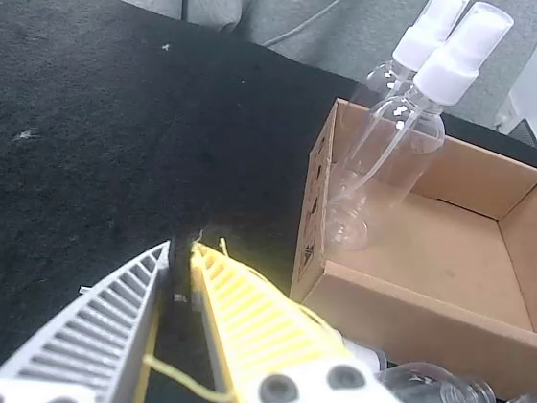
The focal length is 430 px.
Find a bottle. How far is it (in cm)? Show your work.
Position in the image: (395, 144)
Endpoints: (376, 104), (439, 147)
Size in pixels = sqrt((439 - 376)^2 + (147 - 104)^2) = 76 px
Physical size ≈ 4.5 cm
Distance from the camera = focal length * physical size / size in pixels = 430 * 4.5 / 76 = 25.5 cm
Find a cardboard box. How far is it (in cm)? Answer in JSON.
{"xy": [463, 247], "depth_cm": 30.4}
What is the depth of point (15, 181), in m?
0.26
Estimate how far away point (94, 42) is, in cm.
38.4
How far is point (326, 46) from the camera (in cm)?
56.8
